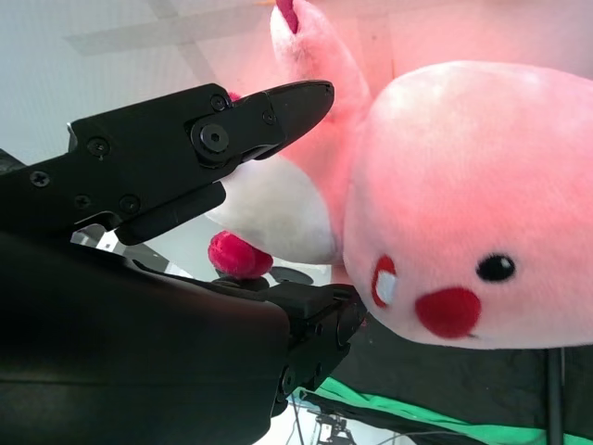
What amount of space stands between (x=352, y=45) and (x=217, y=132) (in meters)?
0.10

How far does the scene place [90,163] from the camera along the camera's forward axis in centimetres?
6.8

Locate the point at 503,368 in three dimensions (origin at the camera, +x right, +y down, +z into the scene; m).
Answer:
(0.365, 0.256, 0.645)

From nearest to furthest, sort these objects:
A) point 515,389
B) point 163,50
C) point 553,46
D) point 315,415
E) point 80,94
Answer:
point 553,46 → point 163,50 → point 80,94 → point 515,389 → point 315,415

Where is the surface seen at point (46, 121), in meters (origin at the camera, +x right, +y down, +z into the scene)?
(-0.184, -0.075, 0.263)

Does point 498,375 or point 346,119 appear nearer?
point 346,119

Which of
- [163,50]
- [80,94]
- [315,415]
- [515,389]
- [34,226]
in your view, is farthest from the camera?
[315,415]

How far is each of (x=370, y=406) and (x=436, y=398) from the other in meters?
0.13

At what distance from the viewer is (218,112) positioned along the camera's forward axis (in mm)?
86

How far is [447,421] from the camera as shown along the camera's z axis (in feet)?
2.14

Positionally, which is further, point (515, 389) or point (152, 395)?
point (515, 389)

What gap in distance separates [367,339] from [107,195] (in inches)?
28.93

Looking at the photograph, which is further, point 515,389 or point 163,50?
point 515,389

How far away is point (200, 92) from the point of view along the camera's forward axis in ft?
0.28

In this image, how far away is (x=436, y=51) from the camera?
146 mm

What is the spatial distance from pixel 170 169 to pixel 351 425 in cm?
126.9

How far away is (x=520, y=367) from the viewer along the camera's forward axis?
0.64 m

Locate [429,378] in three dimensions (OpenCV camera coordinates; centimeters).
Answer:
(24.3, 28.6, 67.6)

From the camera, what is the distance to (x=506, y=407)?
62.1 cm

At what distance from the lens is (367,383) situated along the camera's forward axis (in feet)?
2.32

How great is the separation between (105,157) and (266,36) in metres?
0.12

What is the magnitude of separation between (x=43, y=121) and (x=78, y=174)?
25.5cm

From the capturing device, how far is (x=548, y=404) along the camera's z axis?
1.929ft
